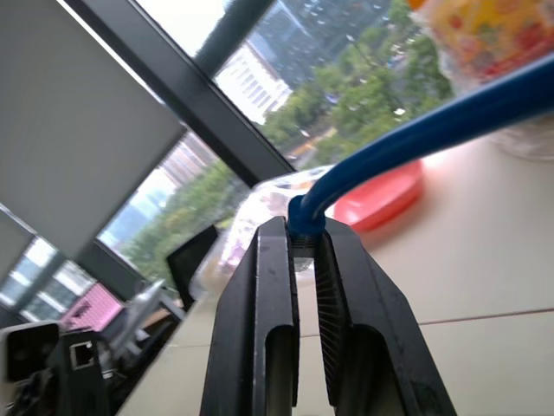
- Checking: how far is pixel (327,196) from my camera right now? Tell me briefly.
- Somewhere near 0.071 meters.
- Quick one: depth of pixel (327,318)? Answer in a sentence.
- It's roughly 0.073 meters from the lens.
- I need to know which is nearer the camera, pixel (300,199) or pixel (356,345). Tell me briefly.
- Looks like pixel (356,345).
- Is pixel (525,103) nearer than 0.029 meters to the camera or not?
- no
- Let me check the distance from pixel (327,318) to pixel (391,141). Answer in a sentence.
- It comes to 0.038 meters.
